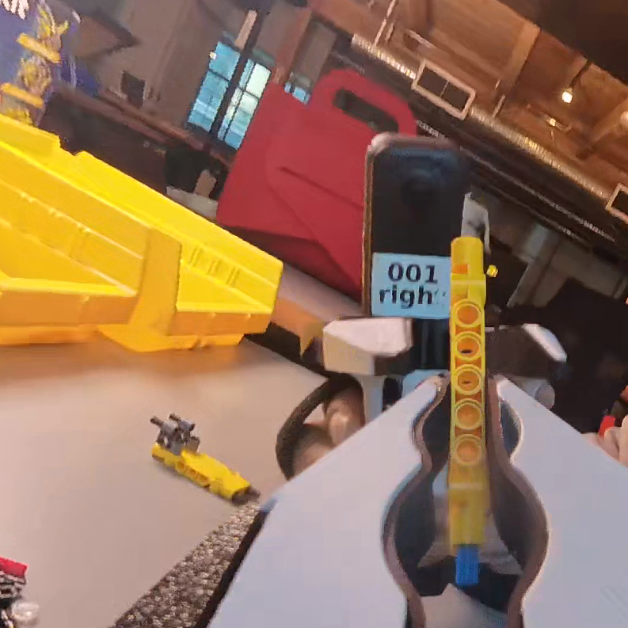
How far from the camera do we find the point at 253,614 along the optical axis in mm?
77

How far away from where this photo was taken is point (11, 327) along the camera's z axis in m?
0.47

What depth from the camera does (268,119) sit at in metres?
1.20

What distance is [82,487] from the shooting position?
0.35 meters

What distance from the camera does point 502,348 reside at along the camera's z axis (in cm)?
19.5

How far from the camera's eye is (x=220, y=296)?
29.95 inches

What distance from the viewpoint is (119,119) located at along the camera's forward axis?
4015 millimetres

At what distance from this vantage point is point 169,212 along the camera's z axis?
792 millimetres

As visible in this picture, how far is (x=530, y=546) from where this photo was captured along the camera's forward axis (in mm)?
92
